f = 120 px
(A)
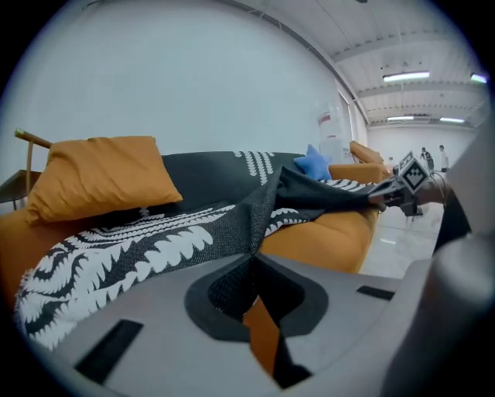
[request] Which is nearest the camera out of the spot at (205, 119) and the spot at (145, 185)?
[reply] The spot at (145, 185).
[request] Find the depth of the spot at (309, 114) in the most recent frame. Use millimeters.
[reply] 1075mm.
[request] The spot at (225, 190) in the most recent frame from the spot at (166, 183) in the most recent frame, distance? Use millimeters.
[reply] 291mm.
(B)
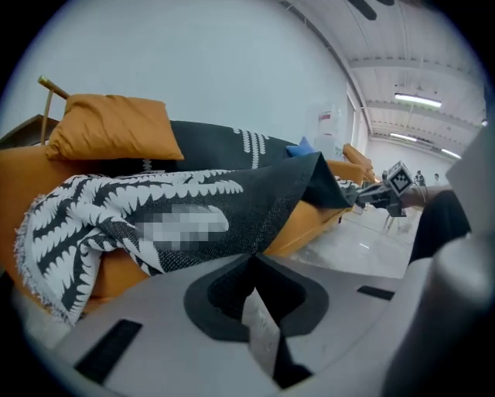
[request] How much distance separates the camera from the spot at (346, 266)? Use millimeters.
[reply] 480mm.
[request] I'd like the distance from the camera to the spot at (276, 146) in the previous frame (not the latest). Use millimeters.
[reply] 880mm.
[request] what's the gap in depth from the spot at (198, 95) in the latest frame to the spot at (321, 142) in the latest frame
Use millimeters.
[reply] 676mm.
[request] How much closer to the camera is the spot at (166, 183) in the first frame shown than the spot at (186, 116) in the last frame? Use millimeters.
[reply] 186mm.
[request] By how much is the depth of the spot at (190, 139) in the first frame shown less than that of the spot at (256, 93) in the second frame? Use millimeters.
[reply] 163mm.
